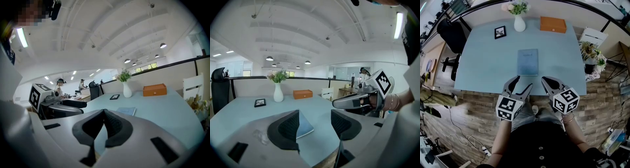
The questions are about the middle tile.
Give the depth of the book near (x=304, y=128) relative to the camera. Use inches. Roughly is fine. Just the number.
9
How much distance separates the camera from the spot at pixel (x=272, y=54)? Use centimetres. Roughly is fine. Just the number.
355
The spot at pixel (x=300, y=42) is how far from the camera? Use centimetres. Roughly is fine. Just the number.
329
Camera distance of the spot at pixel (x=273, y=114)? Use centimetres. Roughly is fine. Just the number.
30
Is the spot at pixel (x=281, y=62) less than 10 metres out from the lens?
yes
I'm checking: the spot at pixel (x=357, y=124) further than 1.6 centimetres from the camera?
yes
